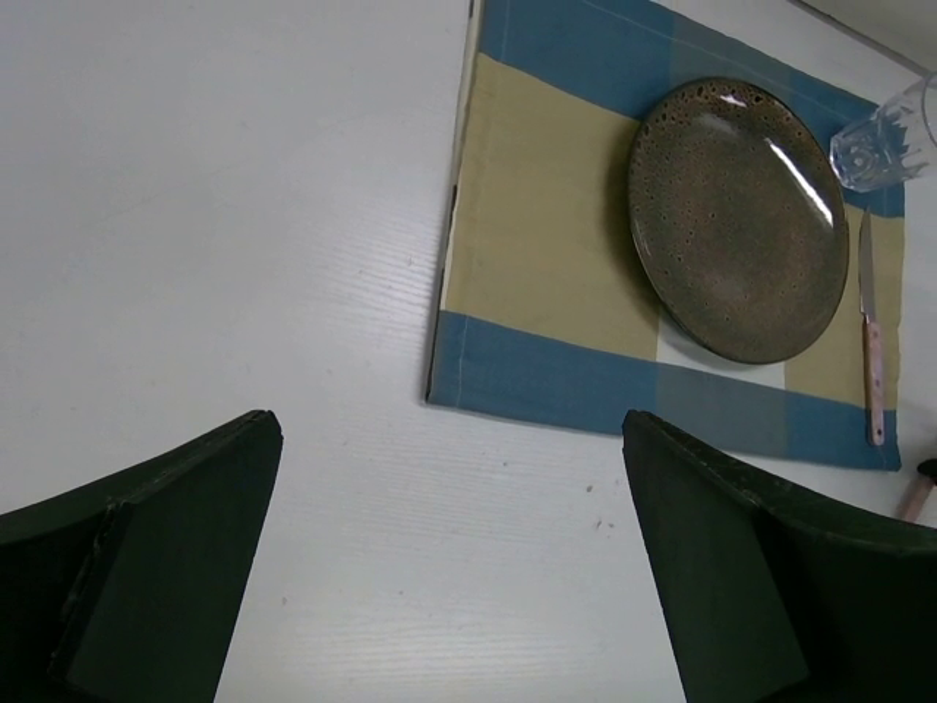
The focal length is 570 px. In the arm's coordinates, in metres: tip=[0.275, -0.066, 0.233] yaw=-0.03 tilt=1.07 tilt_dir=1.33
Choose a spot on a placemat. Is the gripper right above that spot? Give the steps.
Placemat: pixel (554, 333)
Spot straight below the gripper: (335, 434)
Offset right in the picture: about 0.151 m
Offset up in the picture: about 0.073 m
Picture right, in the arm's axes = (cos(yaw), sin(yaw)) = (cos(-0.03), sin(-0.03)) = (1.000, -0.030)
Picture up, in the arm's axes = (-sin(yaw), cos(yaw)) = (0.030, 1.000)
Move = offset right * picture right + offset up * picture up = 0.151 * (1.000, -0.030) + 0.073 * (0.030, 1.000) = (0.153, 0.068) m
New position = tip + move = (0.275, -0.066) + (0.153, 0.068) = (0.428, 0.002) m
Length of the move = sqrt(0.153^2 + 0.068^2) = 0.167 m
Lined up (within 0.02 m)? 0.167 >= 0.02, so no
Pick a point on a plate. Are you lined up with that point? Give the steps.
Plate: pixel (740, 230)
Spot straight below the gripper: (335, 434)
Offset right in the picture: about 0.330 m
Offset up in the picture: about 0.171 m
Picture right, in the arm's axes = (cos(yaw), sin(yaw)) = (cos(-0.03), sin(-0.03)) = (1.000, -0.030)
Picture up, in the arm's axes = (-sin(yaw), cos(yaw)) = (0.030, 1.000)
Move = offset right * picture right + offset up * picture up = 0.330 * (1.000, -0.030) + 0.171 * (0.030, 1.000) = (0.335, 0.161) m
New position = tip + move = (0.275, -0.066) + (0.335, 0.161) = (0.610, 0.095) m
Length of the move = sqrt(0.335^2 + 0.161^2) = 0.372 m
Lined up (within 0.02 m)? 0.372 >= 0.02, so no
